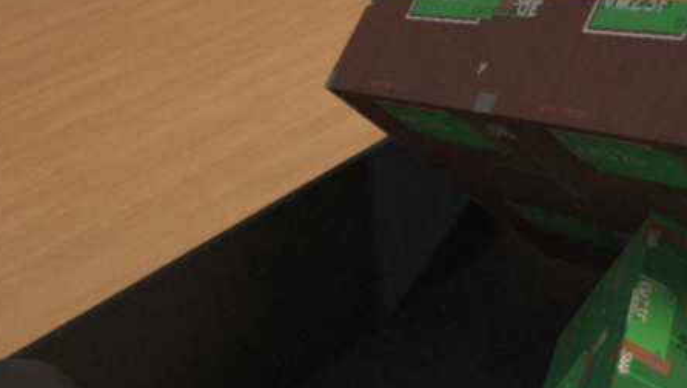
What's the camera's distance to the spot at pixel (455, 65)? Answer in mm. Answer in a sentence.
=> The depth is 459 mm.
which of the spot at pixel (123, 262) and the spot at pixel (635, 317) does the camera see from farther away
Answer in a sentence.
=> I think the spot at pixel (123, 262).
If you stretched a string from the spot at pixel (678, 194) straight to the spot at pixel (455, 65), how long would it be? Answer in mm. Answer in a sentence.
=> That's roughly 108 mm.
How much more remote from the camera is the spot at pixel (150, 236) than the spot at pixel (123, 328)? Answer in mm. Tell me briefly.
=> Something like 1289 mm.
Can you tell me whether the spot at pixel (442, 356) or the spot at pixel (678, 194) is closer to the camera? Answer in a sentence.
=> I'd say the spot at pixel (678, 194).
